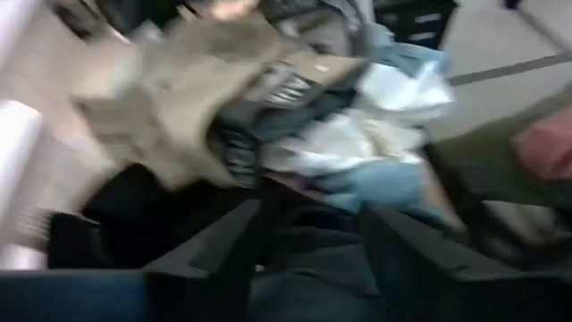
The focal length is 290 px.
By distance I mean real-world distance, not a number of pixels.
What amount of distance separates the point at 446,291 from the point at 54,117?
418 mm

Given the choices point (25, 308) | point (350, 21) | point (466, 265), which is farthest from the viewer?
point (350, 21)

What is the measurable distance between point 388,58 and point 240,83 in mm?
181

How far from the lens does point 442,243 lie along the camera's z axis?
70 mm

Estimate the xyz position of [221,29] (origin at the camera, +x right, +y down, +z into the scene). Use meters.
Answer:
(-0.079, -0.158, 0.340)

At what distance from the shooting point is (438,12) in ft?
2.06

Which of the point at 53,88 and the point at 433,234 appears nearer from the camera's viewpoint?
the point at 433,234

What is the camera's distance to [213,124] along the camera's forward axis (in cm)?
25.4

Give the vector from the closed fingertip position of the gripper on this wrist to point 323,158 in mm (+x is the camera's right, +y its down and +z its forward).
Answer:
(22, -24, 151)

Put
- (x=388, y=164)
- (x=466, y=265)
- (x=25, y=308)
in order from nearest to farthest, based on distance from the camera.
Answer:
(x=25, y=308) → (x=466, y=265) → (x=388, y=164)

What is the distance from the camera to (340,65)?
0.30 meters

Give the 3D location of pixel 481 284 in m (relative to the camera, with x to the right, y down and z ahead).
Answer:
(0.034, 0.021, 0.050)

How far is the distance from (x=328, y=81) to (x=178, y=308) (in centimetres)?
26.7

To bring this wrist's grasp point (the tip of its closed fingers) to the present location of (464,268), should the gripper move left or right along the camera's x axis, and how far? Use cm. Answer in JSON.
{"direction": "right", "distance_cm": 2.6}

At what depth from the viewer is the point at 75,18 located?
1.239ft

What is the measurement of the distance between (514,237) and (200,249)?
350mm

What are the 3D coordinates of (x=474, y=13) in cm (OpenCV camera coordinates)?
(130.5, -105.2, 200.8)

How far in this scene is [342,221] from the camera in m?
0.24

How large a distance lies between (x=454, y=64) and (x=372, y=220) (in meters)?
2.04

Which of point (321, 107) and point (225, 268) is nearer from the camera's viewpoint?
point (225, 268)

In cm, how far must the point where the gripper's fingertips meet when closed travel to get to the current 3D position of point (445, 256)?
5.2

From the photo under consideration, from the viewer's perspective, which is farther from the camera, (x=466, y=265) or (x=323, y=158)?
(x=323, y=158)

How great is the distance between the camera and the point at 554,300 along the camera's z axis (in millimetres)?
38

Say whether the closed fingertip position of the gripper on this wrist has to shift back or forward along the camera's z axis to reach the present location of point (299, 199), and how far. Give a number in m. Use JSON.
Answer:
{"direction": "forward", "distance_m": 0.147}

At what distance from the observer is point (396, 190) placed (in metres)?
0.25

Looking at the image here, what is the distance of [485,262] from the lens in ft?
0.20

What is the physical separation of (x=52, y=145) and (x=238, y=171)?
0.520 ft
